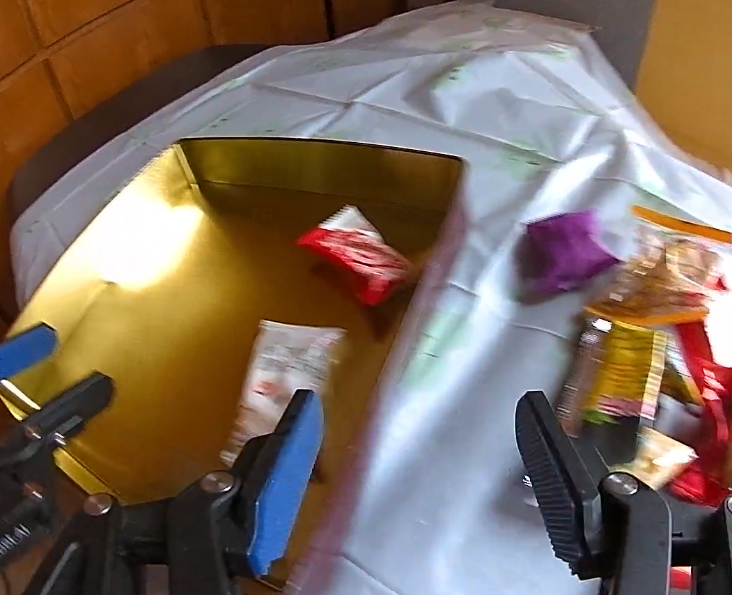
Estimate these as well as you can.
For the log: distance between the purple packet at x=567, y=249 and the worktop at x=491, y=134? 0.175 metres
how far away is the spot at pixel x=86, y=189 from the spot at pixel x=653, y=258 0.584 metres
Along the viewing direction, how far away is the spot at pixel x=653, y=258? 0.217 metres
